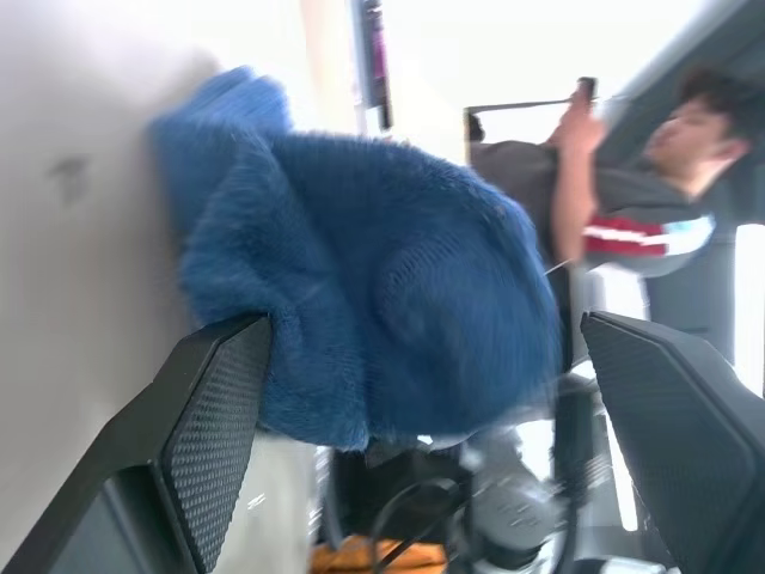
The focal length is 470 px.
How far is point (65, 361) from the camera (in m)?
0.077
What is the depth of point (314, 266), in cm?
11.0
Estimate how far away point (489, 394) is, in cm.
10.3
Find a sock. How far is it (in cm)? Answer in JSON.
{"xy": [383, 311], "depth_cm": 10.8}
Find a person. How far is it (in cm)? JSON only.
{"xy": [652, 179], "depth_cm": 94.5}
